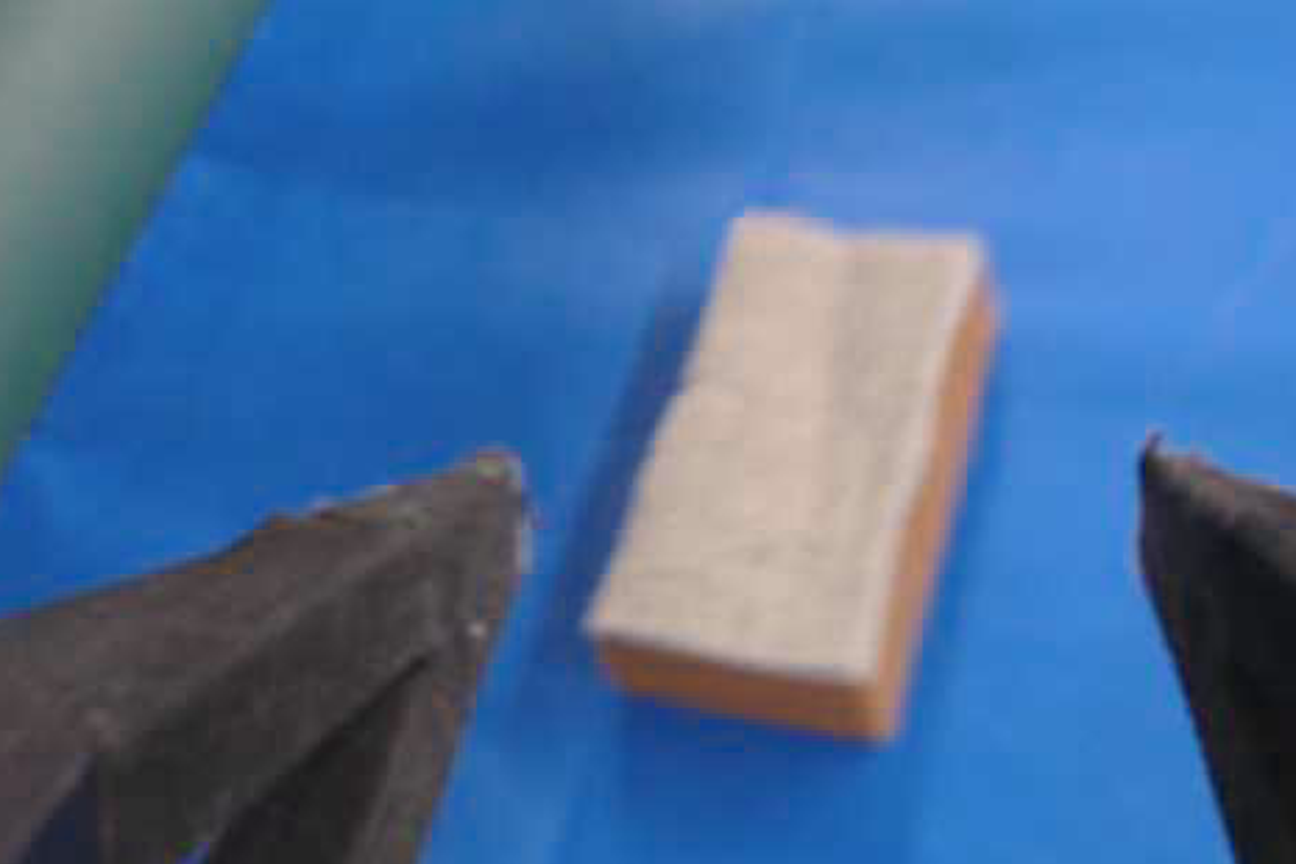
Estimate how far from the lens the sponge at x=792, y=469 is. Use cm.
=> About 35.5 centimetres
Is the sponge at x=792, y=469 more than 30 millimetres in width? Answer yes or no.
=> Yes
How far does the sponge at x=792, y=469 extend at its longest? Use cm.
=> About 11.0 centimetres
